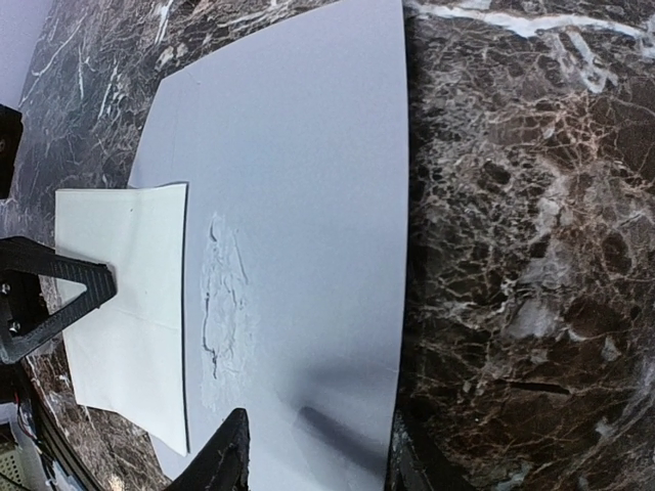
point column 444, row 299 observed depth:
9cm
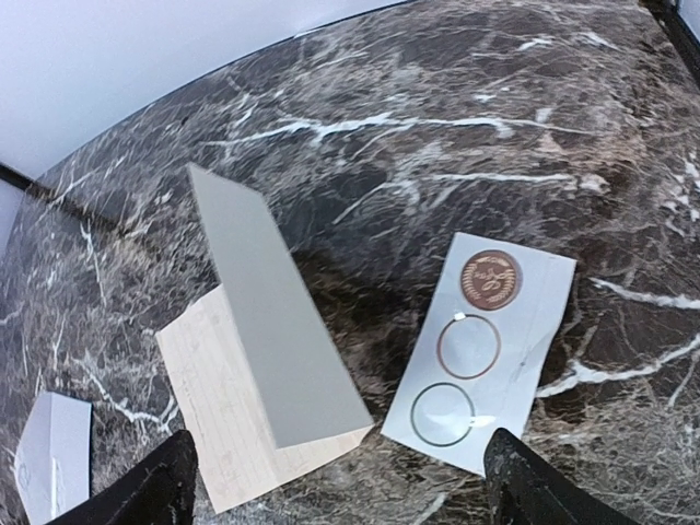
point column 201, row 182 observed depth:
17cm
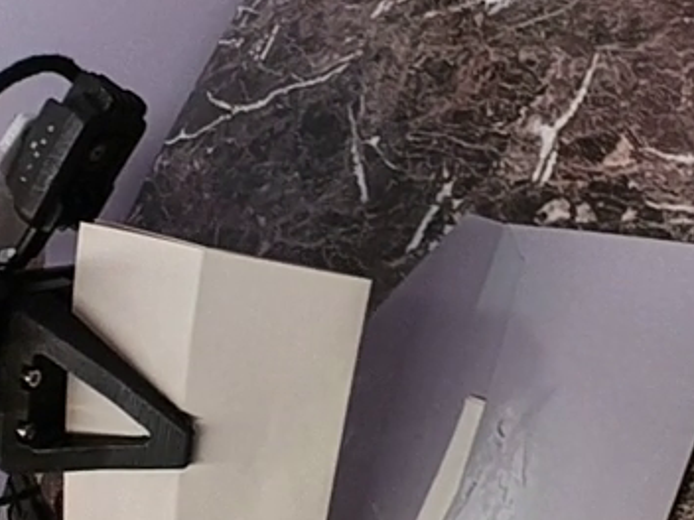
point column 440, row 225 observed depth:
31cm
